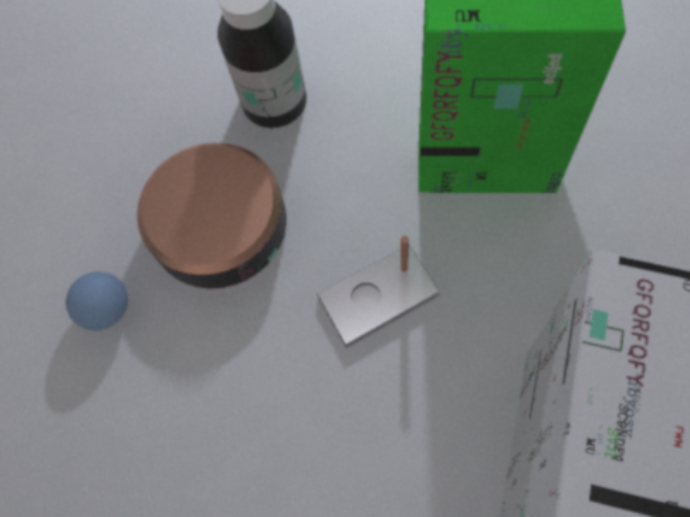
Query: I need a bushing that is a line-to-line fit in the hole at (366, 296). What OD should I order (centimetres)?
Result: 1.8
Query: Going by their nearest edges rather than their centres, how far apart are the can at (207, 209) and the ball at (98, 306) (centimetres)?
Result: 2.3
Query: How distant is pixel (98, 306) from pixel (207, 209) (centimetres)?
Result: 8.0
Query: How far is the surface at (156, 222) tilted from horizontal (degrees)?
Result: 0
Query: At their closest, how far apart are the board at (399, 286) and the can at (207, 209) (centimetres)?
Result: 3.6
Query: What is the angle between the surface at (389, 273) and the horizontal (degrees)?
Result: 0
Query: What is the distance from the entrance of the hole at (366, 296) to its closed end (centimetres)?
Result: 0.6
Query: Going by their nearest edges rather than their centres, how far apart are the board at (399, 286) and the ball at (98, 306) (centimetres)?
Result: 11.0
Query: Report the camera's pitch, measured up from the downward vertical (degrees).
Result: 20
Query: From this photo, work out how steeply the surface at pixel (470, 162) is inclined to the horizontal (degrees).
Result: 90
